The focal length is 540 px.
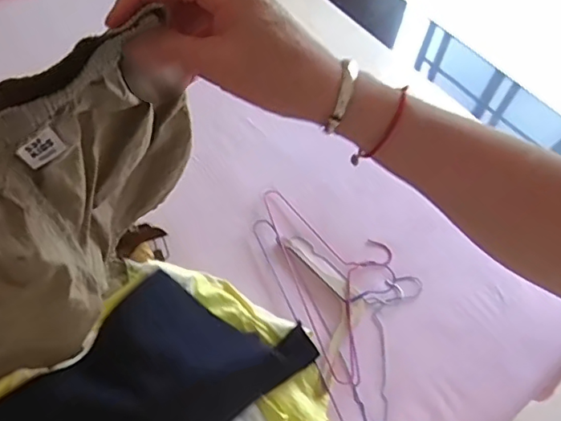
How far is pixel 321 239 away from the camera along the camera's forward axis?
106.9cm

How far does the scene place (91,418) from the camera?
79.3 centimetres

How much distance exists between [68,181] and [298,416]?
630mm

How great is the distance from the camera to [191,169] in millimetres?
1069

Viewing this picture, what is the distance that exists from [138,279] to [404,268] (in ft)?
1.658

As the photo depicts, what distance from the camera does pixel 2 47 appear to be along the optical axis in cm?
128.4

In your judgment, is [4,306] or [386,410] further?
[386,410]

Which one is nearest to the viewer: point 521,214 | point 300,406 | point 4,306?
point 521,214

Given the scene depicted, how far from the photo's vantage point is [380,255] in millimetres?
1074

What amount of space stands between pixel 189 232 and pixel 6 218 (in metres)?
0.693

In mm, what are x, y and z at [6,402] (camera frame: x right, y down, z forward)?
(-383, 268, 737)

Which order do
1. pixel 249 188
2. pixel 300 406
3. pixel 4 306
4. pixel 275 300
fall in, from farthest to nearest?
pixel 249 188, pixel 275 300, pixel 300 406, pixel 4 306

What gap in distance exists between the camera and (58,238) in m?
0.421

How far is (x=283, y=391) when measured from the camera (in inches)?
35.56

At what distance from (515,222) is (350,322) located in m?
0.682

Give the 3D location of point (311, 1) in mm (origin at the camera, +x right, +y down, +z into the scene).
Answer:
(123, -827, 2149)

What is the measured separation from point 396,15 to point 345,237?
1.568 metres

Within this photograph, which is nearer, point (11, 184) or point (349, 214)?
point (11, 184)

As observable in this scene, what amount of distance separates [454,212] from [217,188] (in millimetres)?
773

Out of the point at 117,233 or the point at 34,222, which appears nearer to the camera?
the point at 34,222

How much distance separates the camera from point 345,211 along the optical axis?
1077 mm

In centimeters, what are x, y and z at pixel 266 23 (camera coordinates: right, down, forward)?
(-0.8, -10.3, 29.7)

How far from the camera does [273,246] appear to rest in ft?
3.457
